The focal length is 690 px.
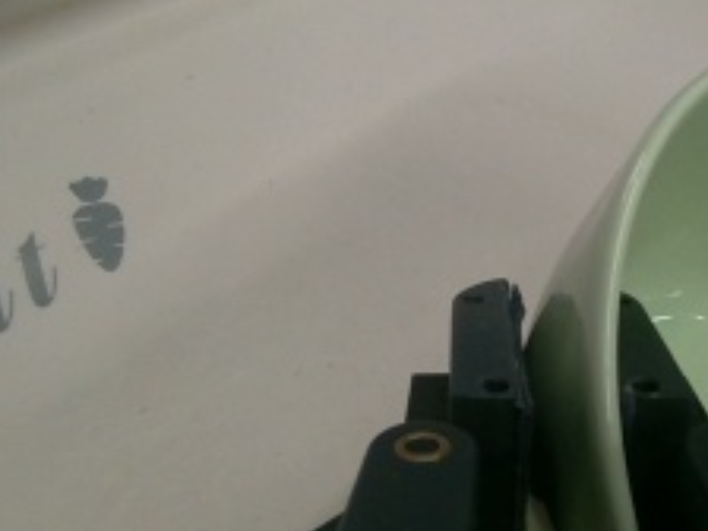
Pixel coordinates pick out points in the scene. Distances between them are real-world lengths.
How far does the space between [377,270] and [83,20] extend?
0.268ft

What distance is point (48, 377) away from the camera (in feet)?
0.41

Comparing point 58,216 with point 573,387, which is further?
point 58,216

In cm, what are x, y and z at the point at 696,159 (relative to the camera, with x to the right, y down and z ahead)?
(5.4, -1.7, 10.3)

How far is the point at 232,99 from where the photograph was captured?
16.0cm

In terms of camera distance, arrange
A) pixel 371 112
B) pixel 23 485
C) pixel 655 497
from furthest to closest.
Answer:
pixel 371 112
pixel 23 485
pixel 655 497

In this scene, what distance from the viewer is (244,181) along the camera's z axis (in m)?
0.15

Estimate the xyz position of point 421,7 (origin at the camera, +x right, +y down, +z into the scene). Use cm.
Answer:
(1.9, -6.9, 18.6)

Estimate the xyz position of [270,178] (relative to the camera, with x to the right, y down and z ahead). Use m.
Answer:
(-0.017, -0.018, 0.153)

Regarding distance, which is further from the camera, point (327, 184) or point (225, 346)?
point (327, 184)

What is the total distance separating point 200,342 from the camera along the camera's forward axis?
0.13 metres

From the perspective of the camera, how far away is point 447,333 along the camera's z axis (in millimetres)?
145

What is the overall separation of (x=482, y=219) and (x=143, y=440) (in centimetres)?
8.5

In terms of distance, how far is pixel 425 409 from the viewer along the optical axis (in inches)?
3.30

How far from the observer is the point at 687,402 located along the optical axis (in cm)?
6.7

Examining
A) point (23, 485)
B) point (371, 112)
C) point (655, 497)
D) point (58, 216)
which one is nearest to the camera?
point (655, 497)

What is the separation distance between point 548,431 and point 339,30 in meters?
0.13

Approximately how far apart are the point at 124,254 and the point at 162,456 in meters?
0.04

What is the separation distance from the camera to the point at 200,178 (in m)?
0.15

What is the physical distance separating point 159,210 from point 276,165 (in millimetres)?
26

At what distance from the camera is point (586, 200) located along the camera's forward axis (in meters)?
0.17

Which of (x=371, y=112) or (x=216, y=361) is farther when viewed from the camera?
(x=371, y=112)

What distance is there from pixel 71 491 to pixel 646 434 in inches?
3.69
